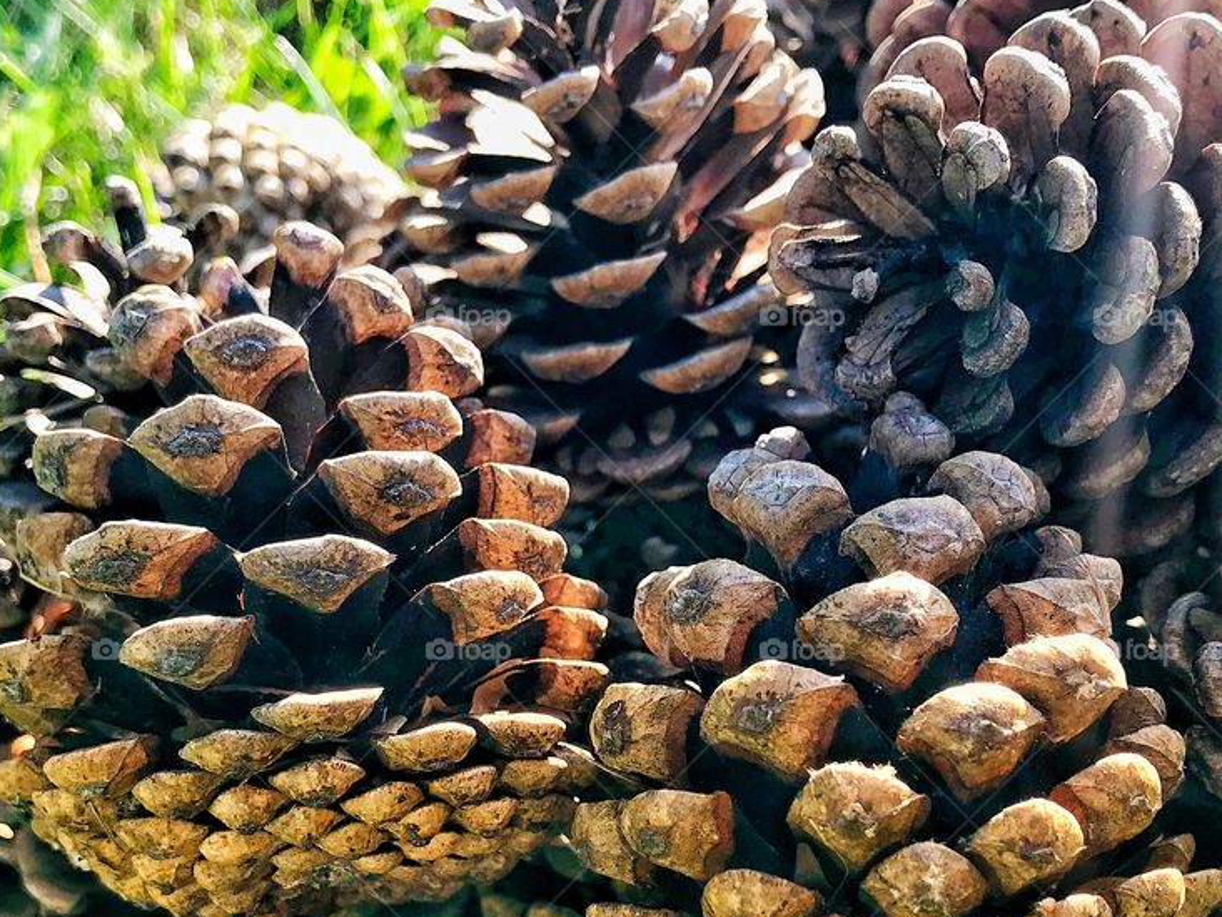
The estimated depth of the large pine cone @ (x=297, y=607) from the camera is 31.4 centimetres.
